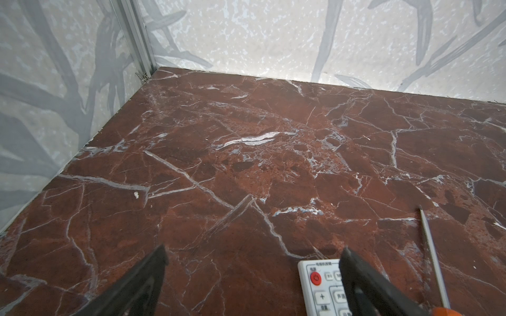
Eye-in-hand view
How far are the tips of the gripper jaws from the orange-handled screwdriver located at [432, 254]?
[A] 18.8 centimeters
[B] 37.9 centimeters
[C] 9.3 centimeters
[D] 4.6 centimeters
=> [A] 18.8 centimeters
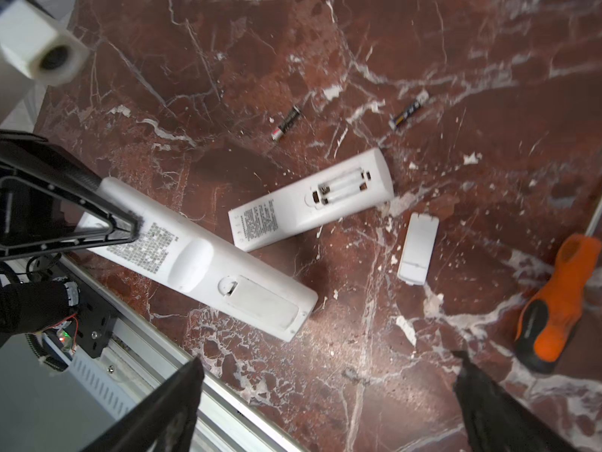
How far are the tips of the gripper jaws from the opened remote located at [309, 200]?
[A] 3.9 centimeters
[B] 18.2 centimeters
[C] 6.6 centimeters
[D] 10.9 centimeters
=> [B] 18.2 centimeters
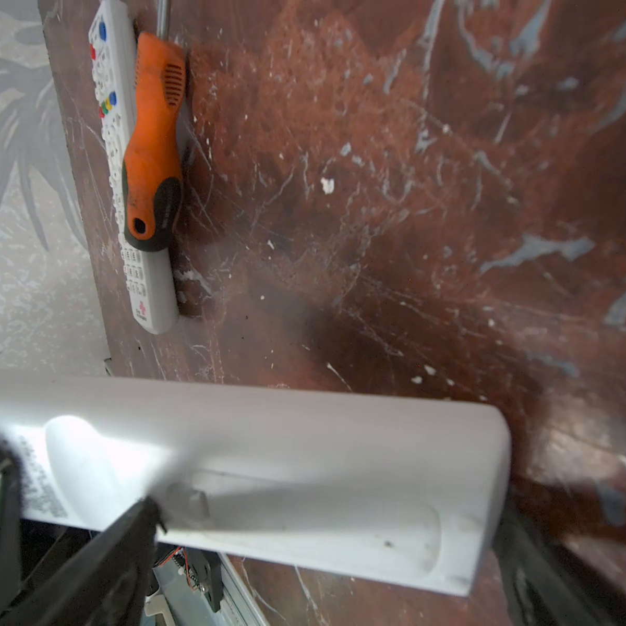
How far are the tips of the gripper jaws from the remote located at [265, 466]?
[A] 2.4 centimeters
[B] 1.3 centimeters
=> [A] 2.4 centimeters
